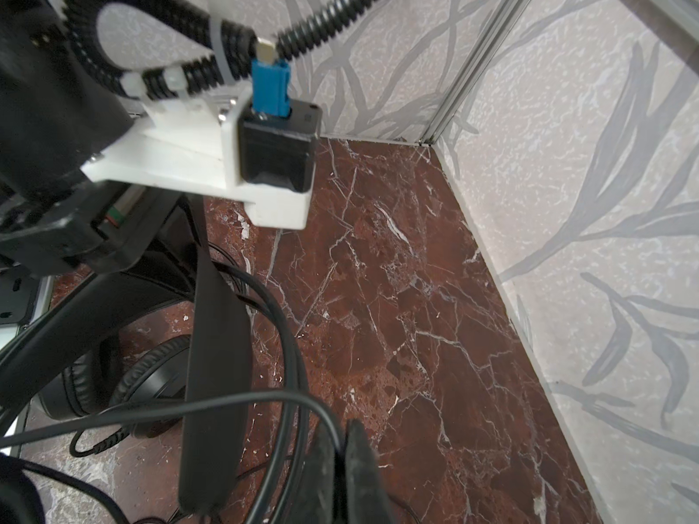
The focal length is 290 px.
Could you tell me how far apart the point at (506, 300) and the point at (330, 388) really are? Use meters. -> 0.41 m
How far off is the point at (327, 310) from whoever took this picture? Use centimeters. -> 46 cm
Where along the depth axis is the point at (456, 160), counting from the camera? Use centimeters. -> 74 cm
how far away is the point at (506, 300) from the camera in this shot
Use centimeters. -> 62 cm
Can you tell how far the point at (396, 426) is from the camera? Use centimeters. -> 41 cm
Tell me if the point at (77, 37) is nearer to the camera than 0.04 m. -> nope
